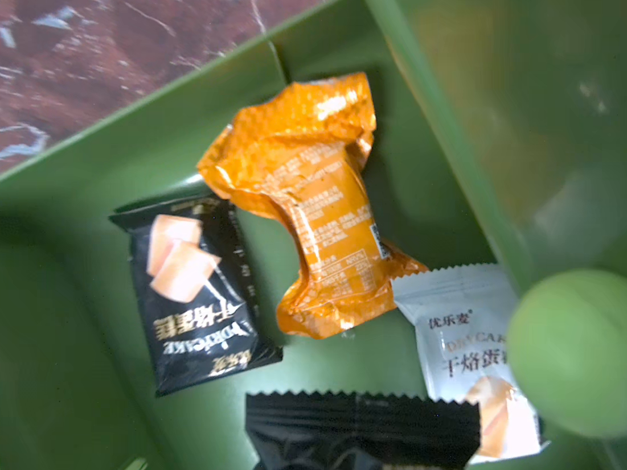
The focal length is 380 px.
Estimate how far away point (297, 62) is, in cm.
14.0
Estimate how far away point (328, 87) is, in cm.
14.0
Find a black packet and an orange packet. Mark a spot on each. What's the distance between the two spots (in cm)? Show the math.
Black packet: at (203, 336), depth ≈ 15.3 cm
Orange packet: at (283, 161), depth ≈ 14.4 cm
Difference across the image ≈ 7.1 cm
Depth difference = 15.3 - 14.4 = 0.9 cm
Distance = √(difference across the image² + depth difference²) = √(7.1² + 0.9²) = 7.2 cm
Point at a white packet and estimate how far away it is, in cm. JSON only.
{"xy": [458, 303], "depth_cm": 14.4}
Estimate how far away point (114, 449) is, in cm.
13.6
